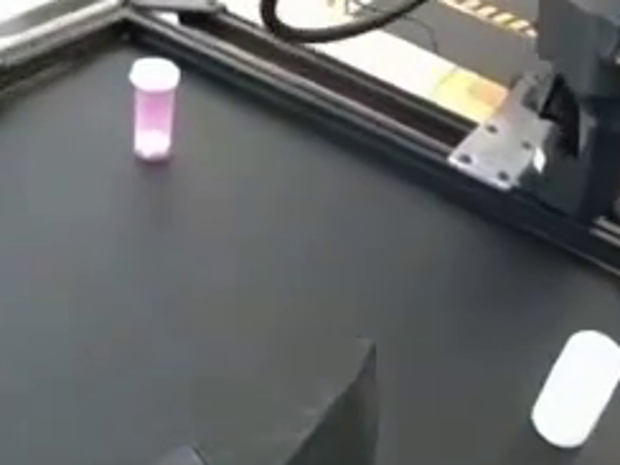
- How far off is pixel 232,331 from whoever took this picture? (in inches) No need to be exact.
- Approx. 18 inches
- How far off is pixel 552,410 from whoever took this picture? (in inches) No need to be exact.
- Approx. 17 inches
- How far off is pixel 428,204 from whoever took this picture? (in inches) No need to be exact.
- Approx. 23 inches
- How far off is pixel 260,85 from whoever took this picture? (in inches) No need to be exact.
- Approx. 25 inches
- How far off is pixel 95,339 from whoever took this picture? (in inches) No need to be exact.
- Approx. 18 inches
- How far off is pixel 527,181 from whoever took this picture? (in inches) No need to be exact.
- Approx. 22 inches
